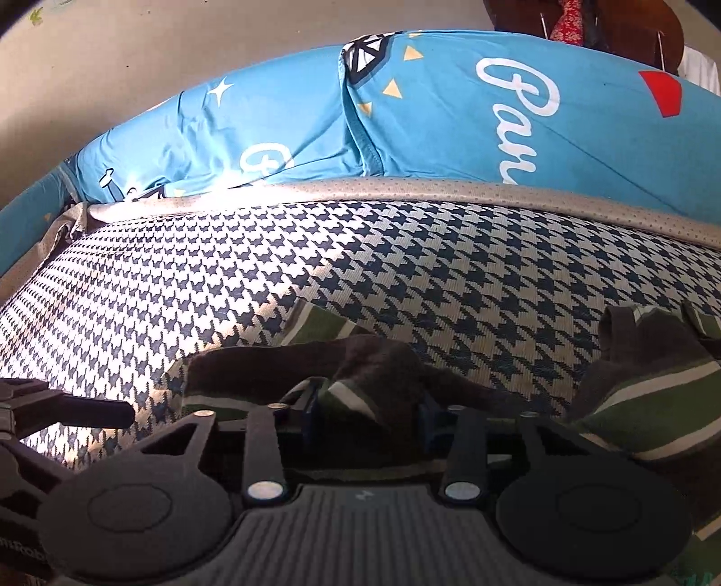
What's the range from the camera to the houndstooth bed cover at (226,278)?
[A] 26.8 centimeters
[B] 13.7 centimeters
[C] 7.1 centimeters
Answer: [A] 26.8 centimeters
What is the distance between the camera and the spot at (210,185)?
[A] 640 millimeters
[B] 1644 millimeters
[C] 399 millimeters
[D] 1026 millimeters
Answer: [C] 399 millimeters
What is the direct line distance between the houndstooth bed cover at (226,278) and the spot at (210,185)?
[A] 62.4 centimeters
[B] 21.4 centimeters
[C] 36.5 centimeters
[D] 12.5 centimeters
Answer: [B] 21.4 centimeters
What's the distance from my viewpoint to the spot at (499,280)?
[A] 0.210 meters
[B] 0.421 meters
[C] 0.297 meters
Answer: [A] 0.210 meters
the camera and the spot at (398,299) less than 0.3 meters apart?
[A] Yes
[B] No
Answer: [A] Yes
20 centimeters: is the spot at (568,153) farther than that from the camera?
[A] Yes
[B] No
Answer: [A] Yes
